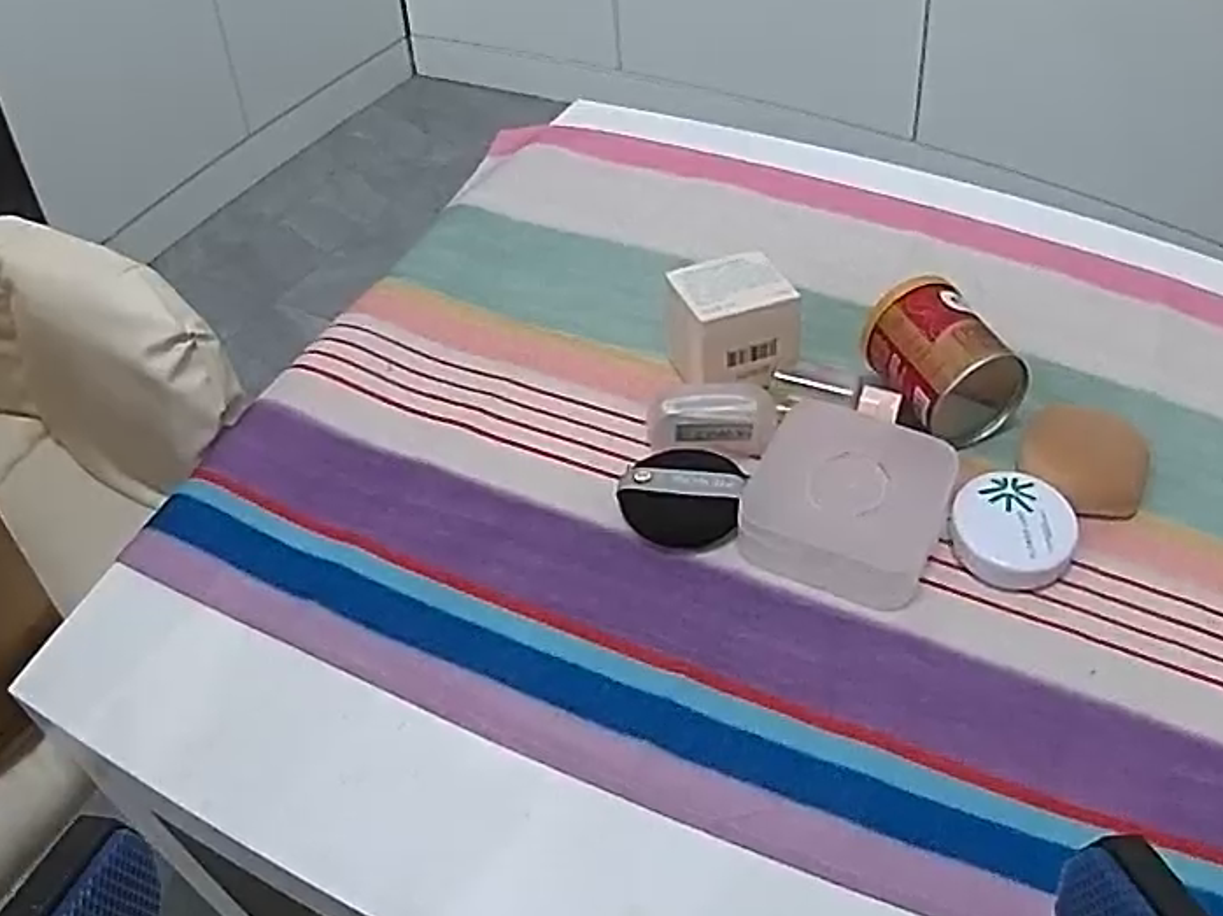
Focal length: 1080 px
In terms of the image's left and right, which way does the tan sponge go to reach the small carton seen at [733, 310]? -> left
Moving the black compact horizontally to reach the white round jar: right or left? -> right
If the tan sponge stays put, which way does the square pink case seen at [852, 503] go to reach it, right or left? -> right
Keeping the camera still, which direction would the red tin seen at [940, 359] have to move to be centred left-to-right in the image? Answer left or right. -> left
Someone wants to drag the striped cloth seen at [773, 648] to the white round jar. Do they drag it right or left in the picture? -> right
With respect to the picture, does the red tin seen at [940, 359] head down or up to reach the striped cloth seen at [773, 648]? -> down
